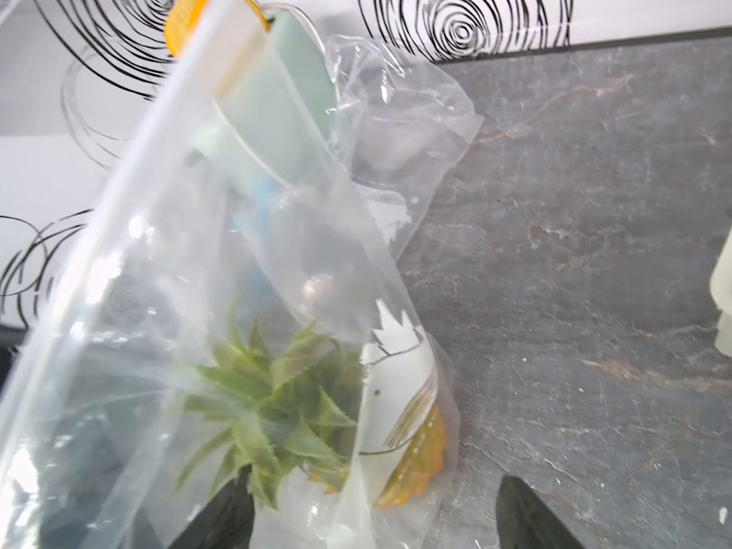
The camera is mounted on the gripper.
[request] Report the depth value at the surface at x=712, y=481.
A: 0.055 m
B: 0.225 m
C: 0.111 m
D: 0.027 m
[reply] B
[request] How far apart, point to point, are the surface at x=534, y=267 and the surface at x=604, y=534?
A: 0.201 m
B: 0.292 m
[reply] A
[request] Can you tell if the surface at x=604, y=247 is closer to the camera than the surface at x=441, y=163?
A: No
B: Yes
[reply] B
